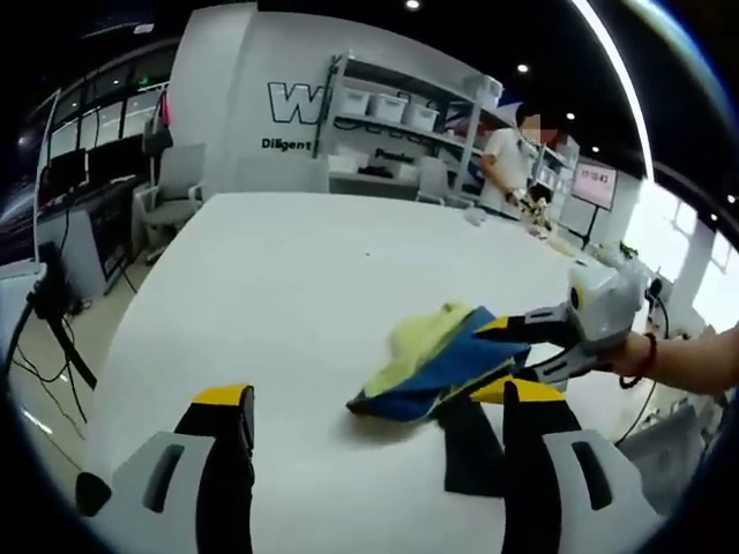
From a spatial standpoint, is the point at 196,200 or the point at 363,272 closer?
the point at 363,272

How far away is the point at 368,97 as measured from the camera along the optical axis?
1.769m

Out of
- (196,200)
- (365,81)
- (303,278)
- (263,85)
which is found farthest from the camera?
(365,81)

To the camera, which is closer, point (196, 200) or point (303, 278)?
point (303, 278)

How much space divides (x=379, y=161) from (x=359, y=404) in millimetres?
2904

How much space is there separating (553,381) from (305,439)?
0.239 meters

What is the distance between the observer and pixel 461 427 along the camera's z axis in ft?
0.720

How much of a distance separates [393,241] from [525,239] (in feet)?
2.874

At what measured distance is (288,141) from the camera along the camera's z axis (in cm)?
216.1

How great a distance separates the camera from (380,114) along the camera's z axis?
1848 millimetres

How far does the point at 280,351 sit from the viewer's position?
10.85 inches

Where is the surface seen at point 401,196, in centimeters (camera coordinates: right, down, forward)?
(30.2, -93.7, 273.7)

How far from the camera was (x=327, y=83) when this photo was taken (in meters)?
1.965

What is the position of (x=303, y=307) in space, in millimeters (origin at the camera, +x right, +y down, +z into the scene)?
(-109, 46, 357)

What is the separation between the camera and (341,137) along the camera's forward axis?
7.738 feet

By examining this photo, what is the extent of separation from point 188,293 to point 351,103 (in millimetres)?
2092

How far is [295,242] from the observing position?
0.542 m

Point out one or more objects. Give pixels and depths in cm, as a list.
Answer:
- white bench (277,277): 40.9 cm
- person (505,162): 130.6 cm
- flat black template (471,444): 20.0 cm
